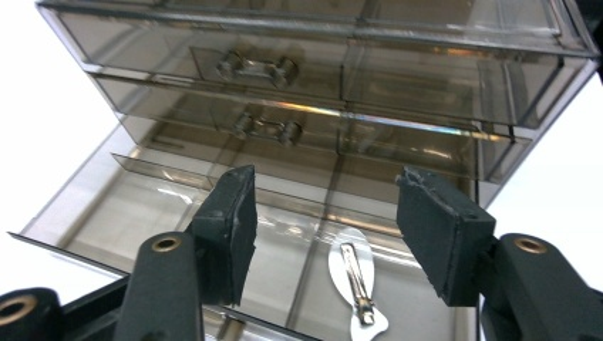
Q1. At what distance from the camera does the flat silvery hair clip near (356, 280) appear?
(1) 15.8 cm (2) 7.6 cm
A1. (1)

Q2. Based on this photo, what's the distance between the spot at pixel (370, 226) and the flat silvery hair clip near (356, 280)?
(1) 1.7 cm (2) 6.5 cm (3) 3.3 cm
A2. (3)

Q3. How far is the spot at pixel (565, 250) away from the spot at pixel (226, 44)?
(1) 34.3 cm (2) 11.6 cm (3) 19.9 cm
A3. (3)

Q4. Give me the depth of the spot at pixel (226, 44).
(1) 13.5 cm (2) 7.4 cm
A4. (1)

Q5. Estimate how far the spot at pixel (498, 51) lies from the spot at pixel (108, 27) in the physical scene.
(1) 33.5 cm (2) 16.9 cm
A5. (2)

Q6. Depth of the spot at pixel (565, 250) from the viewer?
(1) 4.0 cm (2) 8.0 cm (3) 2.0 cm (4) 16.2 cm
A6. (4)

